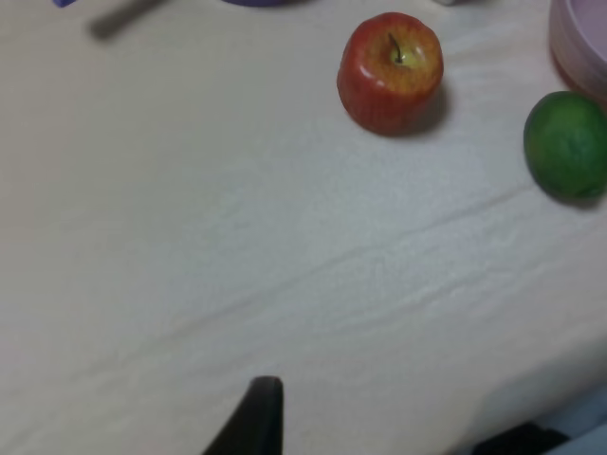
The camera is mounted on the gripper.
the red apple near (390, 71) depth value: 0.384 m
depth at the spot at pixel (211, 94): 0.429 m
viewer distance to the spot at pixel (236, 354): 0.387 m
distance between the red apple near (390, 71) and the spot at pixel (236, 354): 0.215 m
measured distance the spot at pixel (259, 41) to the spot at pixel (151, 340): 0.236 m
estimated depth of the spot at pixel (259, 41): 0.443 m
